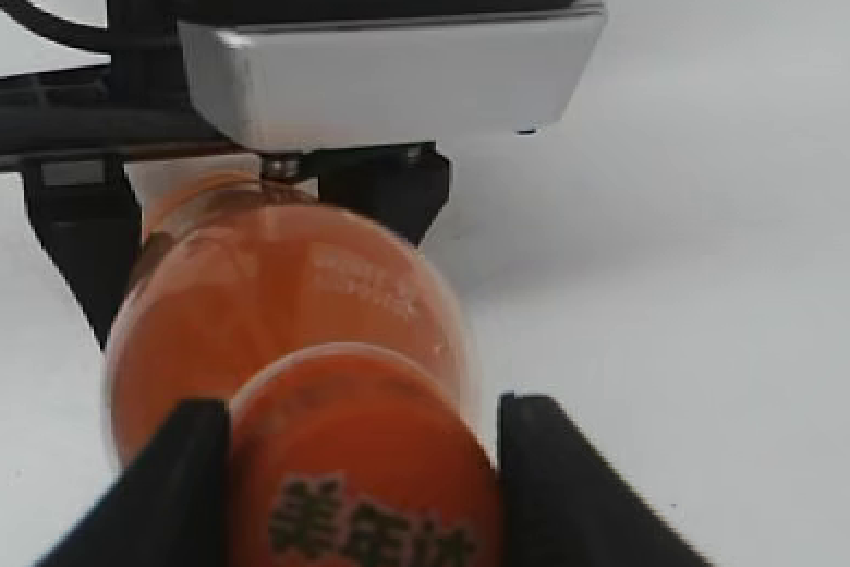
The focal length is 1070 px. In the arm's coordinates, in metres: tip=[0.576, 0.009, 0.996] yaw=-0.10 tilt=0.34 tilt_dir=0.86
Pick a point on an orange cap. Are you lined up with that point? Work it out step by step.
Orange cap: at (365, 507)
Spot straight below the gripper: (369, 485)
Offset right in the image ≈ -0.004 m
Offset up in the image ≈ 0.004 m
Image right, in the arm's axes = (cos(yaw), sin(yaw)) = (cos(-0.10), sin(-0.10)) = (0.995, -0.100)
Image up, in the arm's axes = (-sin(yaw), cos(yaw)) = (0.100, 0.995)
Move = offset right × image right + offset up × image up = -0.004 × (0.995, -0.100) + 0.004 × (0.100, 0.995) = (-0.004, 0.004) m
New position = tip + move = (0.576, 0.009) + (-0.004, 0.004) = (0.572, 0.013) m
Length of the move = √((-0.004)² + 0.004²) = 0.006 m
Lined up (within 0.02 m)? 0.006 < 0.02, so yes
